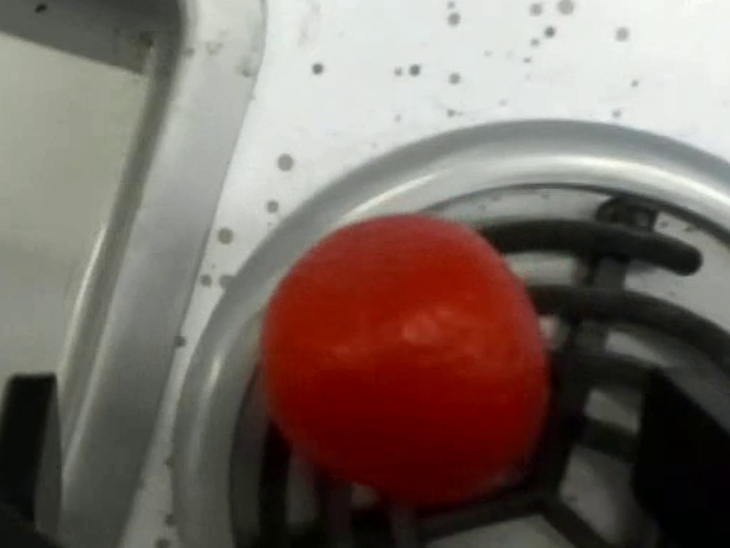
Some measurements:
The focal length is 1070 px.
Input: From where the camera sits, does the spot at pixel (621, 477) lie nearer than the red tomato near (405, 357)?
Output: no
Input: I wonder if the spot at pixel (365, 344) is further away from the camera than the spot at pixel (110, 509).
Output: no
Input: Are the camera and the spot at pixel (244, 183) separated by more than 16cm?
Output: yes
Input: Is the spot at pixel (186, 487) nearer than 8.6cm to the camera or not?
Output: no
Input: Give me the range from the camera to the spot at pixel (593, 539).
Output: 20.9cm, roughly.
